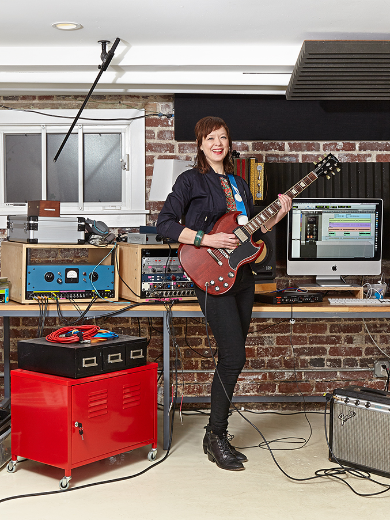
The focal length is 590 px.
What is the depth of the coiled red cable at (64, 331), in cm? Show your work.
Edge pixels: (46, 336), (97, 332)
Physical size ≈ 26.5 cm
Size in pixels = √((97 - 46)² + (336 - 332)²) = 51 px
Distance = focal length × physical size / size in pixels = 590 × 26.5 / 51 = 306.6 cm
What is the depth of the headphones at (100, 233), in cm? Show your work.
Edge pixels: (84, 235), (115, 235)
Physical size ≈ 17.1 cm
Size in pixels = 115 - 84 = 31 px
Distance = focal length × physical size / size in pixels = 590 × 17.1 / 31 = 325.5 cm
